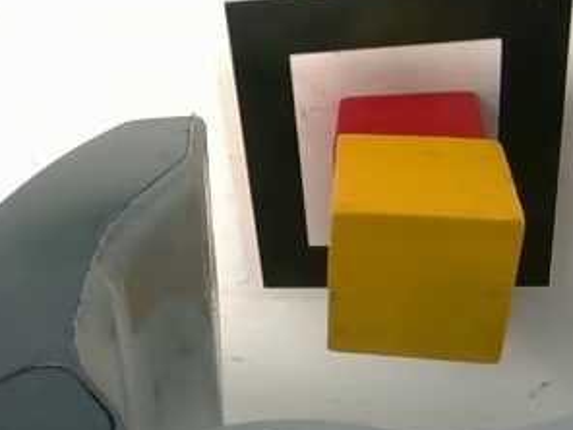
<question>Confirm or deny: the yellow cube located at (426,217) is wider than 5 centimeters. Answer yes or no.</question>
<answer>no</answer>
